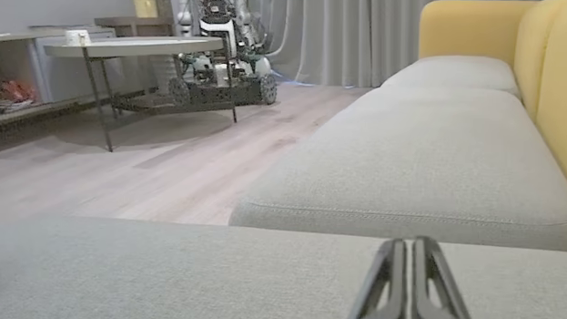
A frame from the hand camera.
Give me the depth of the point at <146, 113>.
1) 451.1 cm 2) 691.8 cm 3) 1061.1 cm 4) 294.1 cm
4
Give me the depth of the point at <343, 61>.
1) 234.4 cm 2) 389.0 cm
2
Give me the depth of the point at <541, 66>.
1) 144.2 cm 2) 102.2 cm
1
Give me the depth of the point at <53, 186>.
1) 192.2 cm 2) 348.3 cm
1
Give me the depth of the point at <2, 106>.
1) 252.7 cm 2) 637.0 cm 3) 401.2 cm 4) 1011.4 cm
1
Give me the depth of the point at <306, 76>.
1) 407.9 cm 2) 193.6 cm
1
